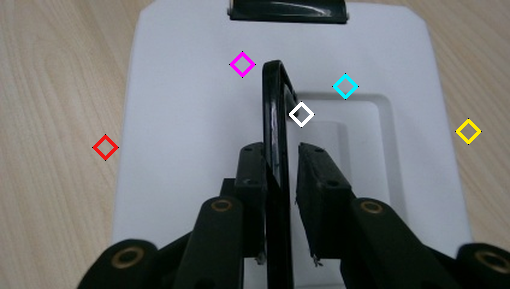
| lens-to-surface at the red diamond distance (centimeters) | 15.6 |
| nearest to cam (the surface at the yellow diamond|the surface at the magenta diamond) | surface at the magenta diamond |
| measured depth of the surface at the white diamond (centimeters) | 14.3 |
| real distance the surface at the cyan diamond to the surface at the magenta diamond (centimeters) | 5.9 |
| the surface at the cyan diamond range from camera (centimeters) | 14.5 |
